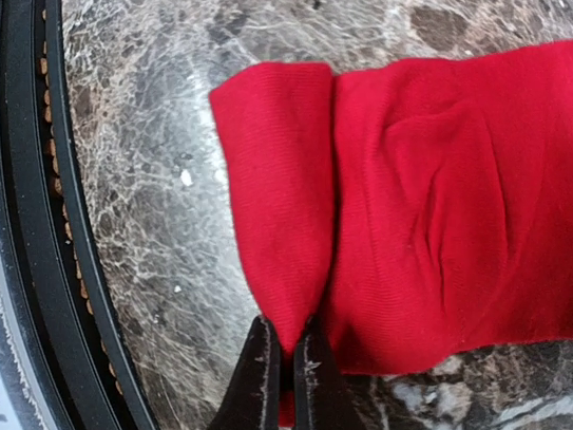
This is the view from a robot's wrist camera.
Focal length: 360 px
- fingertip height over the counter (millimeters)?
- The tips are 18 mm up.
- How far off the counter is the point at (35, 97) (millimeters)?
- Its height is 0 mm.
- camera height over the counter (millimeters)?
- It's 98 mm up.
